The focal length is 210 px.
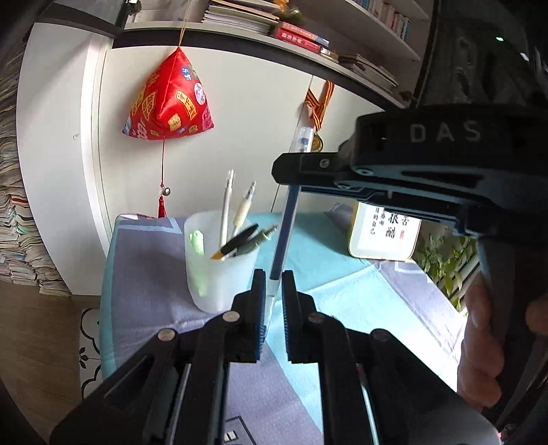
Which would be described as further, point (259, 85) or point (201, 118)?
point (259, 85)

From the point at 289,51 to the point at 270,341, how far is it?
0.60 metres

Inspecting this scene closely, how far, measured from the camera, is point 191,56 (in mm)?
319

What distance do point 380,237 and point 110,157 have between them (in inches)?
24.98

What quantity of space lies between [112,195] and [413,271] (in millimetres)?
766

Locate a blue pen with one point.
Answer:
(285, 223)

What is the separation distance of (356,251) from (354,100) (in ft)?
1.58

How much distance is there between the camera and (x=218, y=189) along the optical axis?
0.56 m

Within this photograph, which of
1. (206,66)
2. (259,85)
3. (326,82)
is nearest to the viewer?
(206,66)

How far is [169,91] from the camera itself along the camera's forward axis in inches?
10.09

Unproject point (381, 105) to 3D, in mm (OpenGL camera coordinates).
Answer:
(385, 427, -600)

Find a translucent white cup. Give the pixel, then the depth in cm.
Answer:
[219,264], 16.9 cm

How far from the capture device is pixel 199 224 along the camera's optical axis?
204 millimetres

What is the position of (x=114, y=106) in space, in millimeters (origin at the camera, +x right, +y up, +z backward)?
(-358, 261, -307)

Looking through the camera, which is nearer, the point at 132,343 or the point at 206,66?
the point at 132,343

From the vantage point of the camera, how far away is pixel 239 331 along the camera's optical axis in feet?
0.25

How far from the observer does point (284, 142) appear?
0.55 m

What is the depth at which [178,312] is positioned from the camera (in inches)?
7.90

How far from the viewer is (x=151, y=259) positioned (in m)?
0.25

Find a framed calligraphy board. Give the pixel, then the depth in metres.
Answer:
(384, 236), 0.376 metres
